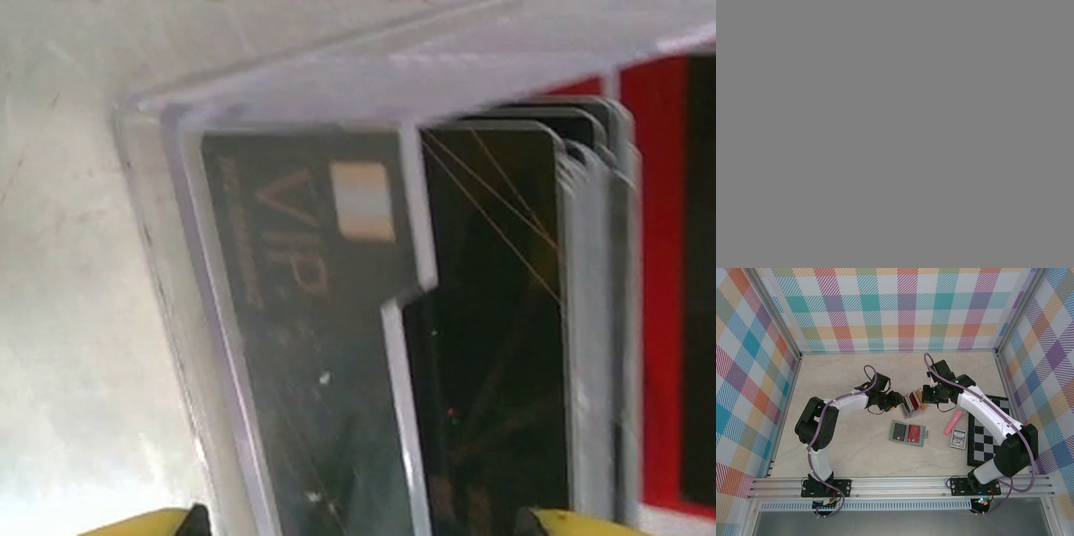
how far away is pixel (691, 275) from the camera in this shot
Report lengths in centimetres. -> 13.1 cm.
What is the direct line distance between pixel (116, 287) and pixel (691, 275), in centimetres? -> 9.2 cm.
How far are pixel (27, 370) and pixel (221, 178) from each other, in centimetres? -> 4.1 cm.
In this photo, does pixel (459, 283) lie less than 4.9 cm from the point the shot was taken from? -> No.
